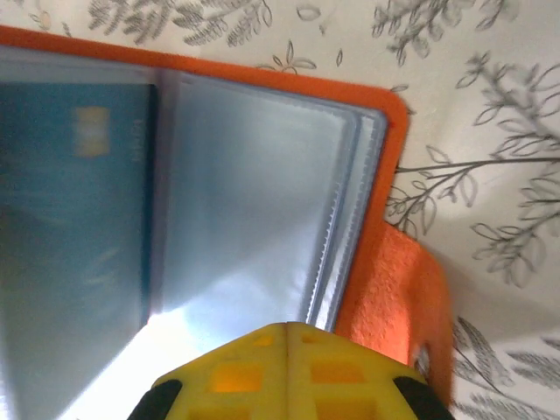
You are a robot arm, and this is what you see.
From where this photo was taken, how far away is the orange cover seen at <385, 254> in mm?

I'd estimate 86 mm.

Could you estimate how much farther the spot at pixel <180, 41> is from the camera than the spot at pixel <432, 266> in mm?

Roughly 30 mm.

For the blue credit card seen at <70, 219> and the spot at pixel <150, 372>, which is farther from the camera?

The spot at pixel <150, 372>.

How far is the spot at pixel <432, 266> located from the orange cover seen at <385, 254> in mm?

Just about 11 mm.

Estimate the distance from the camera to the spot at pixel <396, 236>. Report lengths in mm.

Approximately 83 mm.

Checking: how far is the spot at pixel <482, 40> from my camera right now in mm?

Approximately 67 mm.

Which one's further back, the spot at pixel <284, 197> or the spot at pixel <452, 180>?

Probably the spot at pixel <284, 197>.

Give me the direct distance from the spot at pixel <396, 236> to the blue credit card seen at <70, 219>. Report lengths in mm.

About 83 mm.

